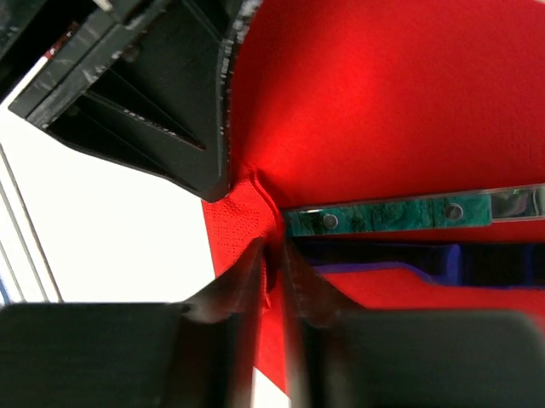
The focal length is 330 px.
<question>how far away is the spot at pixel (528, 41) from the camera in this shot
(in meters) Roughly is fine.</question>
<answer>Its depth is about 0.11 meters.</answer>
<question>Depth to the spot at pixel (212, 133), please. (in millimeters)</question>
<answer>About 127 millimeters from the camera.</answer>
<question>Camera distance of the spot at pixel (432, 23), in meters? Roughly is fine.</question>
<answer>Looks like 0.12 meters.</answer>
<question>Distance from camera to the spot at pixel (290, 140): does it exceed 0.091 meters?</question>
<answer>yes</answer>
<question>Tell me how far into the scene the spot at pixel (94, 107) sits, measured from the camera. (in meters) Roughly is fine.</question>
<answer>Around 0.11 meters.</answer>
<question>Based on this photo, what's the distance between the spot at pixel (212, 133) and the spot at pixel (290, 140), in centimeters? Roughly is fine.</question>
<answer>approx 4 centimeters</answer>
